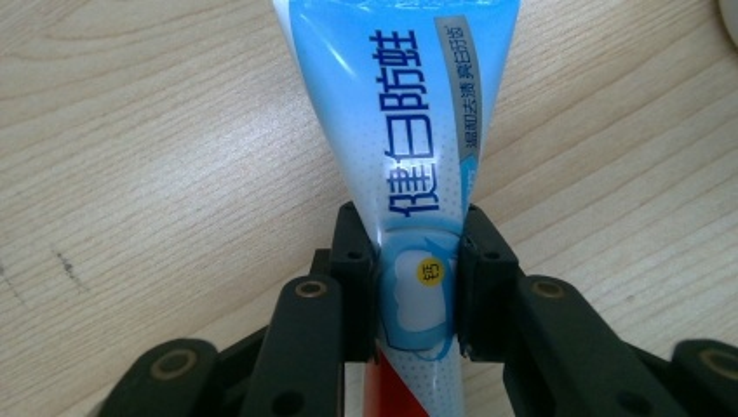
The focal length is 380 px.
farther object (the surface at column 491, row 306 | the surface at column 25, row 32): the surface at column 25, row 32
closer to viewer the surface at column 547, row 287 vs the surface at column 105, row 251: the surface at column 547, row 287
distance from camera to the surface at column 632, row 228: 0.12 meters
